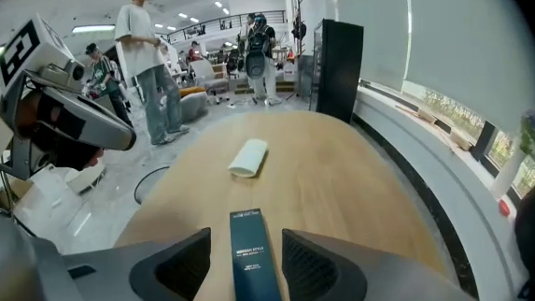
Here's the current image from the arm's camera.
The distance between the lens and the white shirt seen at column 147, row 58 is 93.7 cm.
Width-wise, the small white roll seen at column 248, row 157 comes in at 5.3 cm.
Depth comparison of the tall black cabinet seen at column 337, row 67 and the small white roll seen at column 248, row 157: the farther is the tall black cabinet.
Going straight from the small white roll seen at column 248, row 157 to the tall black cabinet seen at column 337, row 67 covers 138.7 cm.
